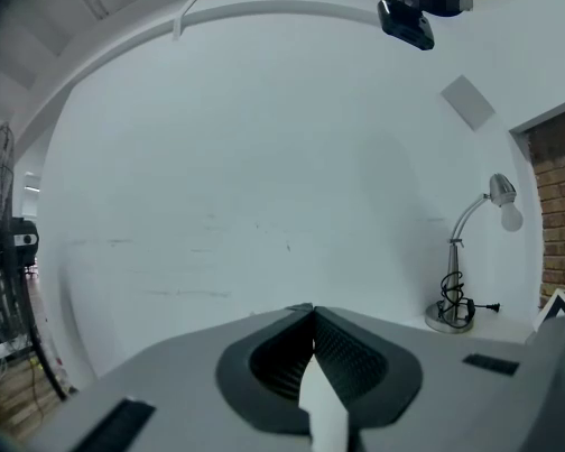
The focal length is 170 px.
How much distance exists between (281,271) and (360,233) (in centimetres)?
22.8

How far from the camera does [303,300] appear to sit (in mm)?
413

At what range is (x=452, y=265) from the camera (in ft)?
0.999

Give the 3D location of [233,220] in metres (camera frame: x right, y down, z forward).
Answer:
(-0.125, -0.014, 0.436)

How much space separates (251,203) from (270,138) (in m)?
0.188

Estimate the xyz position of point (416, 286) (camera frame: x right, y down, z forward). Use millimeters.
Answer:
(391, 184, 389)

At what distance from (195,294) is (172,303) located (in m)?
0.091

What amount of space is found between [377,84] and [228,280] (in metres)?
0.795

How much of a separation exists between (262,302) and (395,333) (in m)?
0.399

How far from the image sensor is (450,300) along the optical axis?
29.6 centimetres

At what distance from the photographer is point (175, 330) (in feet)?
1.412

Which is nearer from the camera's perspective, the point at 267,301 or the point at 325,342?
the point at 325,342

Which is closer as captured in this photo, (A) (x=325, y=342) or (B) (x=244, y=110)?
(A) (x=325, y=342)

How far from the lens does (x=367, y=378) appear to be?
54mm

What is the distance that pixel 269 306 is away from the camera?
0.417 meters

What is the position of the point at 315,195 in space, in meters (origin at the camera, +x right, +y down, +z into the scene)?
(0.084, -0.079, 0.425)

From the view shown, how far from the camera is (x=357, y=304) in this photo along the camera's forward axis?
40.2 centimetres

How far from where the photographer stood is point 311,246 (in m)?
0.419

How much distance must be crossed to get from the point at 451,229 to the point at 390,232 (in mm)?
248

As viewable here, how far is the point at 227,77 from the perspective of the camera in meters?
0.464

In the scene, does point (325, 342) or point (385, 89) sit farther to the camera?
point (385, 89)
